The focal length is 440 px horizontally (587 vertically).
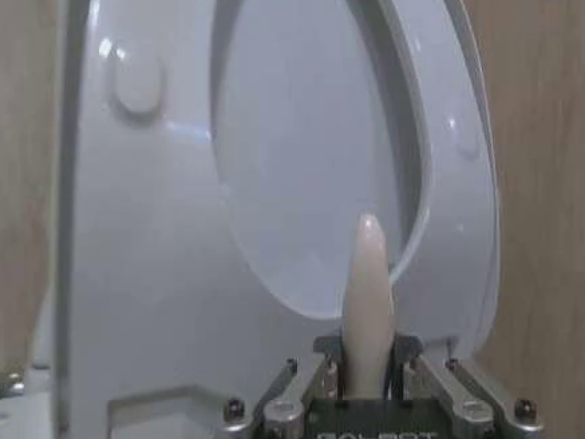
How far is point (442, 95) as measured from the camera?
0.42 meters

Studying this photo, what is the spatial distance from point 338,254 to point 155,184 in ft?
0.65

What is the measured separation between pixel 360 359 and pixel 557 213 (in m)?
0.64

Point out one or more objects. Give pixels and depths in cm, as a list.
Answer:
- raised lid (118, 249): 27.0 cm

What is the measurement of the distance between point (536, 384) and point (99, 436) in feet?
2.17

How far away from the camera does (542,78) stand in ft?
2.28

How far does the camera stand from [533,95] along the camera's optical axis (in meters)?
0.71

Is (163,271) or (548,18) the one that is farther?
(548,18)

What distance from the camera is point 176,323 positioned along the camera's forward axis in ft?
0.94

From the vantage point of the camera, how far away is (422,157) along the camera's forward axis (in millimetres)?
406

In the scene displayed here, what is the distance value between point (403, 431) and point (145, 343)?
8.08 inches

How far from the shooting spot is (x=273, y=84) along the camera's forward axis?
16.51 inches

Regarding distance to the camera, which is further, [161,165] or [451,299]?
[451,299]

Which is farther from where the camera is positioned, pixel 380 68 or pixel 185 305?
pixel 380 68

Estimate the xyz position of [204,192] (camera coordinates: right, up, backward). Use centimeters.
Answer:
(-5.6, 1.3, -29.2)

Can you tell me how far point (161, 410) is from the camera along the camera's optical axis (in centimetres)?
29.6

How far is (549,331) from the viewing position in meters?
0.67

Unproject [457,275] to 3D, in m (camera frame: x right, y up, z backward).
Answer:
(0.149, -0.038, -0.384)
